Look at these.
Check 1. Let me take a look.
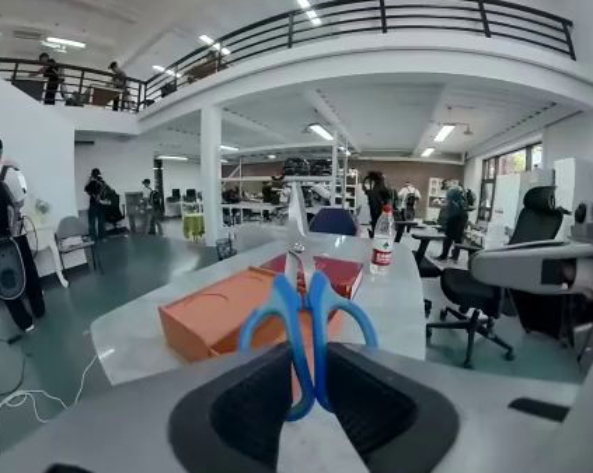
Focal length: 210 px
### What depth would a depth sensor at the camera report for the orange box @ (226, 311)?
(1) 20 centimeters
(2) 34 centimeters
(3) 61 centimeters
(2)

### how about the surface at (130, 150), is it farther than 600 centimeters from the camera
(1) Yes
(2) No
(2)

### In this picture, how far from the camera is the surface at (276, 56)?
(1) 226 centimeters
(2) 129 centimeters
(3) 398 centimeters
(1)

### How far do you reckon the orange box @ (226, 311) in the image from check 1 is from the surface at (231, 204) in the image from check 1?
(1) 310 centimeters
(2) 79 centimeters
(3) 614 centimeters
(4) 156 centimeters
(1)

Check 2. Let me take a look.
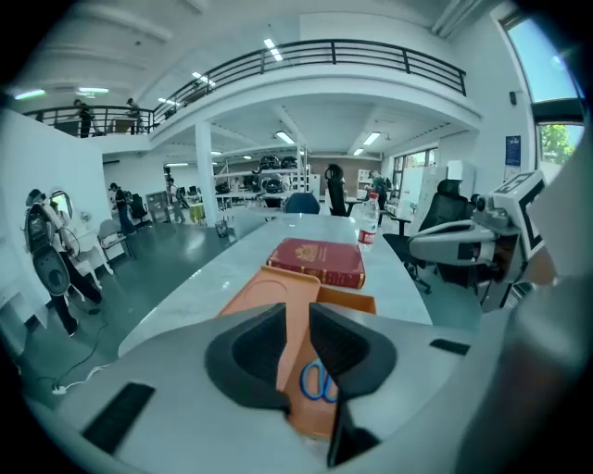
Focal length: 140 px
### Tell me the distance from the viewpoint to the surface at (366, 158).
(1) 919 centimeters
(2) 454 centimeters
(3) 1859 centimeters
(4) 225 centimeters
(2)

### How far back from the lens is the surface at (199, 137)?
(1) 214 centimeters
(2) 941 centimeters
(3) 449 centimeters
(1)

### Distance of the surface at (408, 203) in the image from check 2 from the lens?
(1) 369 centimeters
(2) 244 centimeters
(1)

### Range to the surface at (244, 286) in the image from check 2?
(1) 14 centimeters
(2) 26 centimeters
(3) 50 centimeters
(2)

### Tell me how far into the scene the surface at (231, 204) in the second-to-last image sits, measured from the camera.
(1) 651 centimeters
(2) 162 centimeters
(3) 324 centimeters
(3)

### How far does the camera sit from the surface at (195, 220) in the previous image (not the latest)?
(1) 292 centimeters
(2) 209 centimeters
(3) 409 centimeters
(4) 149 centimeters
(3)

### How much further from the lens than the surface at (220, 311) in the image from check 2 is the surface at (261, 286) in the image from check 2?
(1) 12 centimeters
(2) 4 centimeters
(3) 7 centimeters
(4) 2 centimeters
(3)

